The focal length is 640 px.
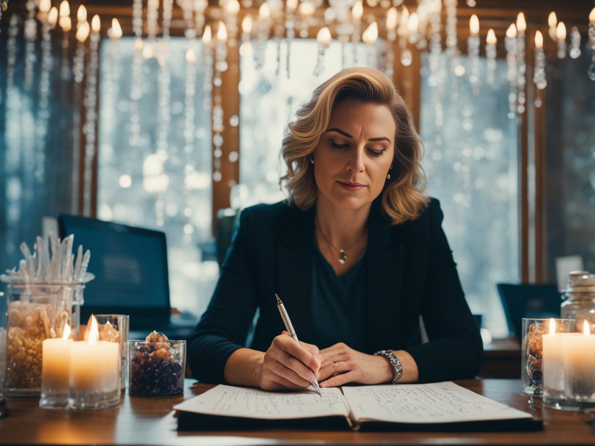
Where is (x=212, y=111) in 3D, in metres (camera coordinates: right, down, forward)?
(-0.49, -0.65, 3.74)

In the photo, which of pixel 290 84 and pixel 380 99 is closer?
pixel 380 99

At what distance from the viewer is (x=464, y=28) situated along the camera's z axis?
3.83m

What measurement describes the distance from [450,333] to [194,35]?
2854mm

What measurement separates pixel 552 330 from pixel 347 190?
0.60m

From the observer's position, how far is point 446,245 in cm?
159

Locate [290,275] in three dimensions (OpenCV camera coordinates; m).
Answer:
(-0.02, 0.13, 1.54)

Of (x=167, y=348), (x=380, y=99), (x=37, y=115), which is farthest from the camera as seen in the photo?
(x=37, y=115)

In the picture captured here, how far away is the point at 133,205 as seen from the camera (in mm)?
3735

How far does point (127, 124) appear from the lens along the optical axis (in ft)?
12.3

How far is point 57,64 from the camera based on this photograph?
11.9 ft

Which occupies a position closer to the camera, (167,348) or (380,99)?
(167,348)

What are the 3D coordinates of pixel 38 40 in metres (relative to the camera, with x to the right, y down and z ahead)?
(-1.44, -1.01, 3.60)

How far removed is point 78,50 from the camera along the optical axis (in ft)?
11.8

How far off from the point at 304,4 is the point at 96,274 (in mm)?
2188

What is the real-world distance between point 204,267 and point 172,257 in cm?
19

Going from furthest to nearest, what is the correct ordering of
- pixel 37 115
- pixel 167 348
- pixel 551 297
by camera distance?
pixel 37 115
pixel 551 297
pixel 167 348

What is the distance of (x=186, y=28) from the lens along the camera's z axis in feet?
12.4

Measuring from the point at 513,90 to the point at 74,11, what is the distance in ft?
8.49

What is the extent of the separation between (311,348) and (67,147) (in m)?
2.94

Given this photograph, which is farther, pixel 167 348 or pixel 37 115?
pixel 37 115

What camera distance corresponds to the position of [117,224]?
2.07 meters

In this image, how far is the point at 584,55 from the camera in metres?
3.79
